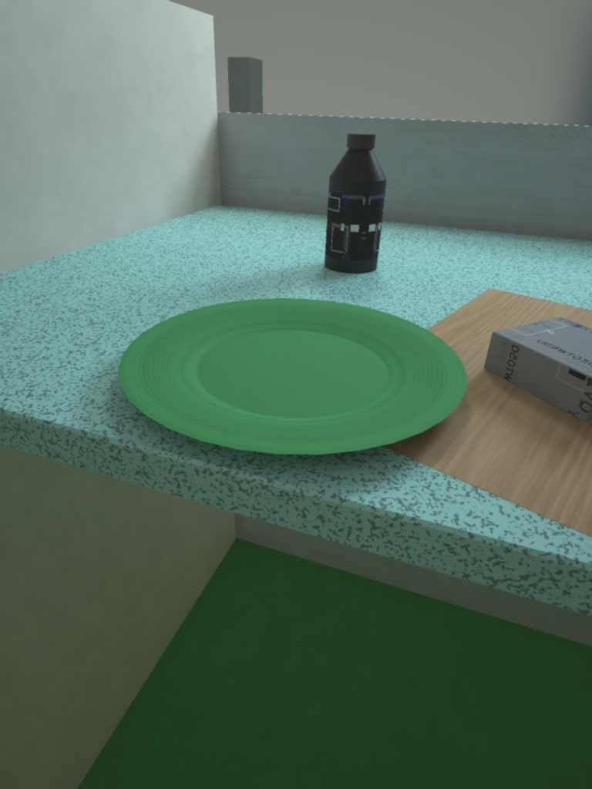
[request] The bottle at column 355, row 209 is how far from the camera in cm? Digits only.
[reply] 53.4
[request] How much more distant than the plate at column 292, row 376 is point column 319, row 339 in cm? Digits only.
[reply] 5.6
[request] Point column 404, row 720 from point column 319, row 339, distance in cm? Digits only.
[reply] 93.1
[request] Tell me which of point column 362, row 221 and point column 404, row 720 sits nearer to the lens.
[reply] point column 362, row 221
